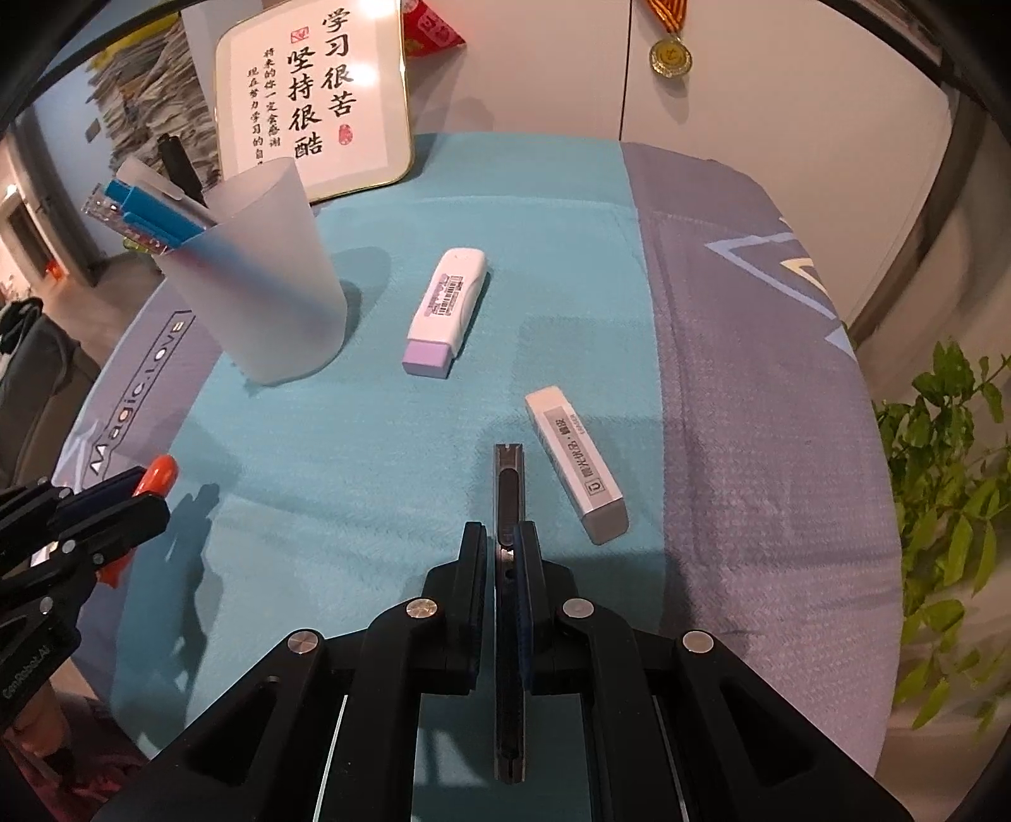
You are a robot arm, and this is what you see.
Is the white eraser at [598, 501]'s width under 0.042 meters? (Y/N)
Y.

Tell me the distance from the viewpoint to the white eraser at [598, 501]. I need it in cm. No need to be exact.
13 centimeters.

